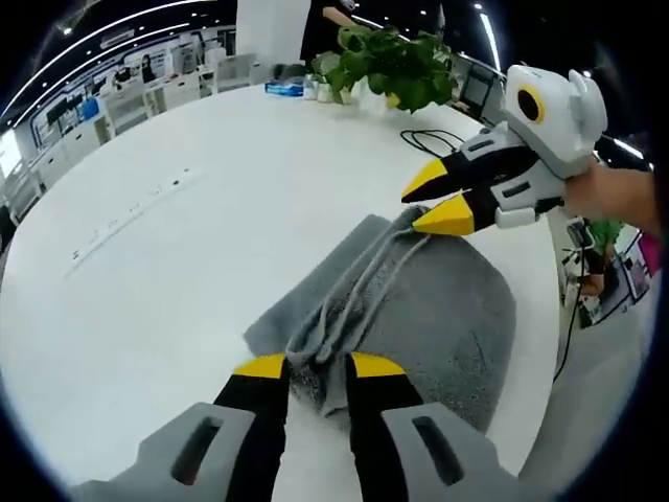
Measured in 3D, the distance from the grey terry towel at (438, 314) to the white table at (188, 242) is 0.24 m.
Relative to the camera, the grey terry towel at (438, 314) sits at a depth of 0.14 m.
The direct distance between the spot at (416, 279) and the spot at (316, 391) works out to 0.11 m.
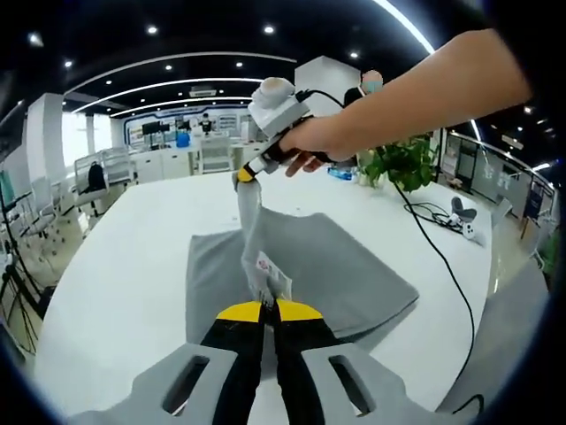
Measured in 3D, the distance from the spot at (366, 271) to the grey towel at (354, 274) is 0.03 m.
Relative to the camera, the grey towel at (354, 274) sits at a depth of 0.32 m.
The direct distance between the spot at (259, 178) and the spot at (310, 222) works out to 0.48 m.
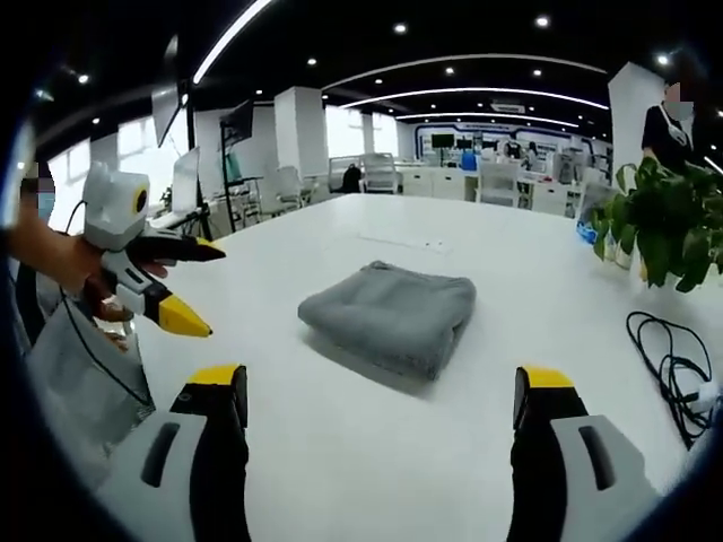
Measured in 3D, the distance from the spot at (210, 202) to the spot at (281, 208) is 1.09 m.
Relative to the camera, the spot at (429, 192) sits at a depth of 2.72 m.
The direct distance between the spot at (490, 437) and the spot at (346, 439) works out to 0.13 m.
